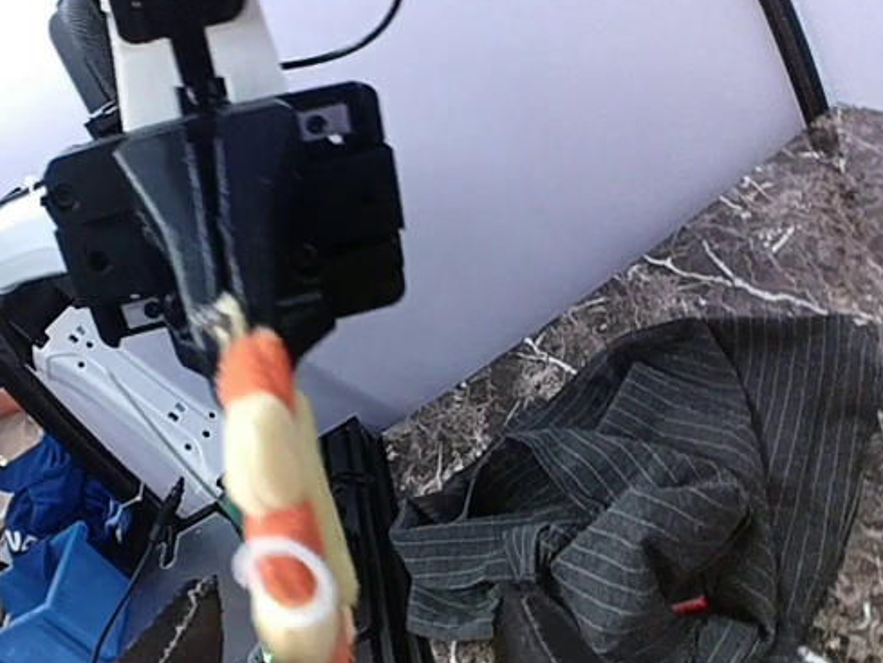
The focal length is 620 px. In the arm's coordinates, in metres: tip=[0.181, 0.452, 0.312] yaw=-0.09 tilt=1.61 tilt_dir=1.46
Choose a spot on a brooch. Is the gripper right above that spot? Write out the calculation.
Brooch: at (318, 606)
Spot straight below the gripper: (361, 609)
Offset right in the picture ≈ 0.009 m (measured parallel to the ground, though from here the point appears left of the landing spot)
Offset up in the picture ≈ -0.018 m
Picture right, in the arm's axes = (cos(yaw), sin(yaw)) = (cos(-0.09), sin(-0.09)) = (0.996, -0.090)
Picture up, in the arm's axes = (-sin(yaw), cos(yaw)) = (0.090, 0.996)
Move = offset right * picture right + offset up * picture up = 0.009 * (0.996, -0.090) + (-0.018) * (0.090, 0.996) = (0.007, -0.019) m
New position = tip + move = (0.181, 0.452) + (0.007, -0.019) = (0.188, 0.433) m
Distance to move = sqrt(0.007^2 + (-0.019)^2) = 0.02025 m
Lined up (within 0.02 m)? 0.02025 >= 0.02, so no
